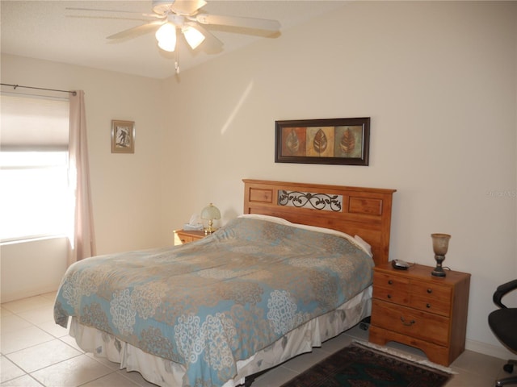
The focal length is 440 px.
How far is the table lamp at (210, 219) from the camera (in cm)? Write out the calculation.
Edges: (210, 203), (210, 233)
Physical span ≈ 33.9 cm
Span in the image = 233 − 203 = 30 px
Distance from the camera = focal length × physical span / span in the image = 440 × 33.9 / 30 = 497.2 cm
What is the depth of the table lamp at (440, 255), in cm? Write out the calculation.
Edges: (440, 233), (440, 277)
Physical span ≈ 32.6 cm
Span in the image = 277 − 233 = 44 px
Distance from the camera = focal length × physical span / span in the image = 440 × 32.6 / 44 = 326.0 cm
